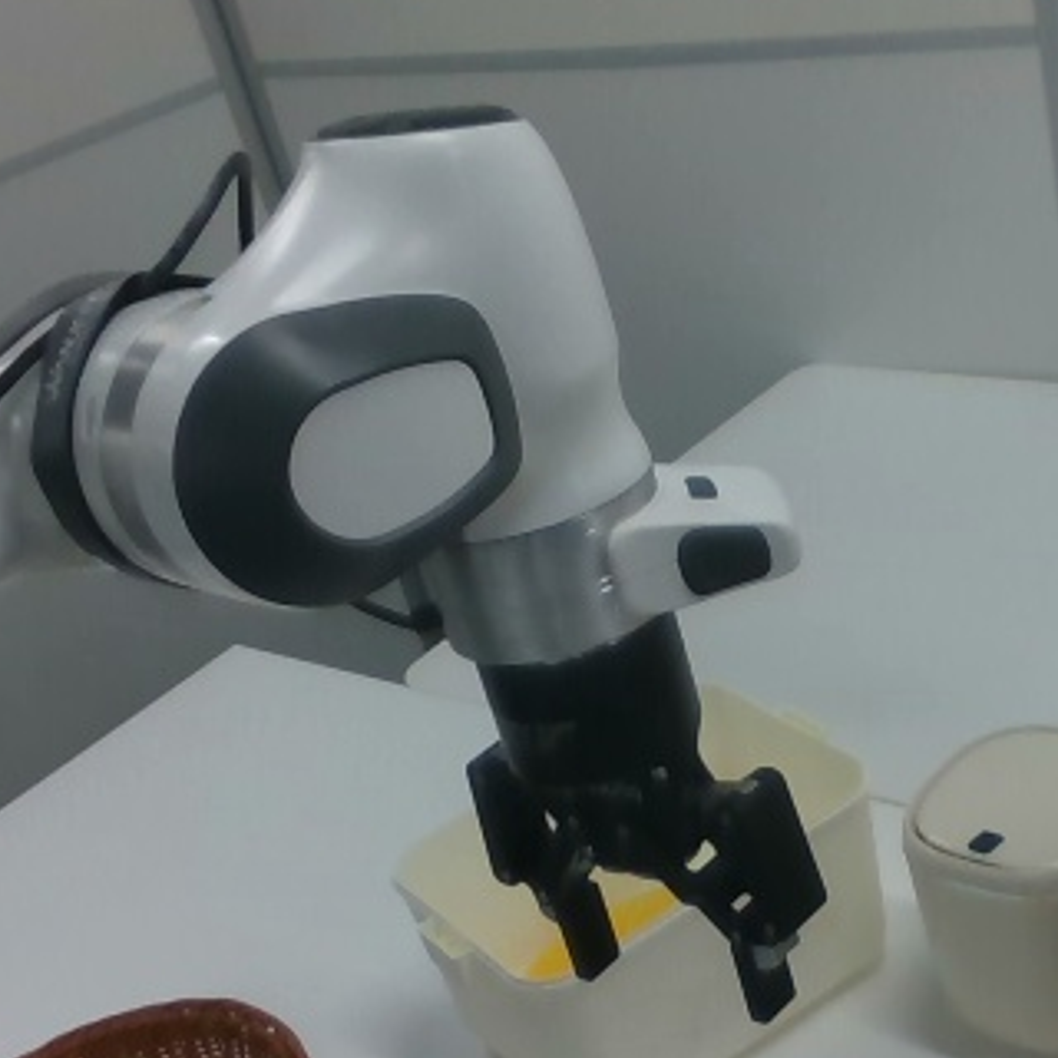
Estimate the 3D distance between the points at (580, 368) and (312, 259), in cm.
9.5
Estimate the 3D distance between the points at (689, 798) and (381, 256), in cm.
22.4
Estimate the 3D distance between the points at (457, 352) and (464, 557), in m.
0.087
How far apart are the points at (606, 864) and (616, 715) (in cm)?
8.7
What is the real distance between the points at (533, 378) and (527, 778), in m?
0.155
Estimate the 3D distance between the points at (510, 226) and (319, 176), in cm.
6.0
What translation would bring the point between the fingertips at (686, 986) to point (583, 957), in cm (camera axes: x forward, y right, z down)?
1.5, -4.2, -1.0
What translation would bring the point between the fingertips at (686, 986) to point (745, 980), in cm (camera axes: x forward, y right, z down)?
-4.5, 2.4, -0.8
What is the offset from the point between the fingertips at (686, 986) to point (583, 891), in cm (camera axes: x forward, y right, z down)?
1.3, -4.2, -3.7
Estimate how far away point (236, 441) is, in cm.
57.7
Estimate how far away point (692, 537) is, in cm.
68.5
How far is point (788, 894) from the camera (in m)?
0.739
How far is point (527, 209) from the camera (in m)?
0.632
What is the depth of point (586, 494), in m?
0.668
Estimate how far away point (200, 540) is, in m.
0.591
